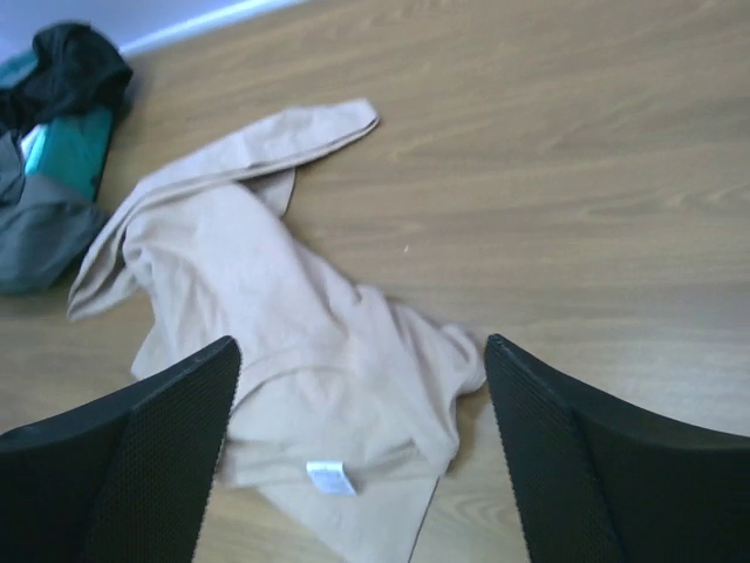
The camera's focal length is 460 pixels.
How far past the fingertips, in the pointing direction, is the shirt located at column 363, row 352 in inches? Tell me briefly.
4.4 inches ahead.
